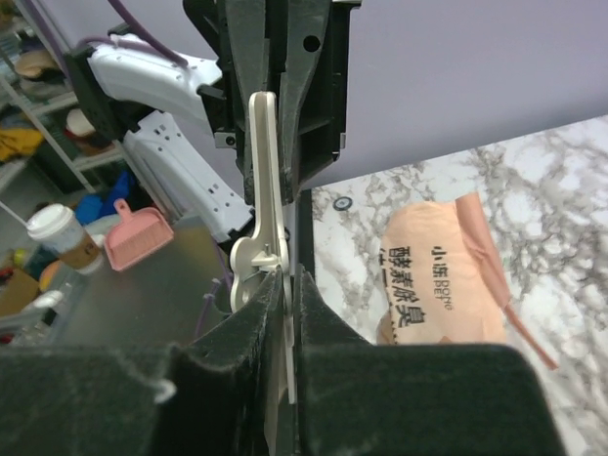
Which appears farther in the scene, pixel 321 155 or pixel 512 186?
pixel 512 186

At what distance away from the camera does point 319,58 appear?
18.4cm

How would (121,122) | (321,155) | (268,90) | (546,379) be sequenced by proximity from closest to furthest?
(268,90) < (321,155) < (546,379) < (121,122)

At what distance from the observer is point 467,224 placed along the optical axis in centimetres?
37.4

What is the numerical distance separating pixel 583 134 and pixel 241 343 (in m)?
0.849

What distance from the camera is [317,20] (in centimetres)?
18.4

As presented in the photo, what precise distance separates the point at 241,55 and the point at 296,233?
0.571 meters

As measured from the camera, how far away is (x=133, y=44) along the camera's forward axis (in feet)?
1.379

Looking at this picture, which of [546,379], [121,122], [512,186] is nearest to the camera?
[546,379]

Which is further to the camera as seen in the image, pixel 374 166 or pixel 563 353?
pixel 374 166

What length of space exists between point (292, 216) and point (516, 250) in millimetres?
409

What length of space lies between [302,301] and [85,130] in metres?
2.677

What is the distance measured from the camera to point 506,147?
0.745 m

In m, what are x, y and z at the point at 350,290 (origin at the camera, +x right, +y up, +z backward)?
(0.074, -0.099, -0.608)

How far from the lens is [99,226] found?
973 mm

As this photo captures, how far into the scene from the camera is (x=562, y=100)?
744 millimetres

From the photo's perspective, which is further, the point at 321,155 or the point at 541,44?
the point at 541,44

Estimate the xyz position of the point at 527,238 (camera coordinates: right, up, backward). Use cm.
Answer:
(34.0, -1.6, -57.8)

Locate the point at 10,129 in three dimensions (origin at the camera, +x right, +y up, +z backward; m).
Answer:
(-1.739, 0.585, -2.253)

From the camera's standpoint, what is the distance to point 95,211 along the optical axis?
2.458 meters

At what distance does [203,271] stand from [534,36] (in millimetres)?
738

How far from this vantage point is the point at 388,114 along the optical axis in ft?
2.502

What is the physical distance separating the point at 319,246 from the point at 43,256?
2.173 metres
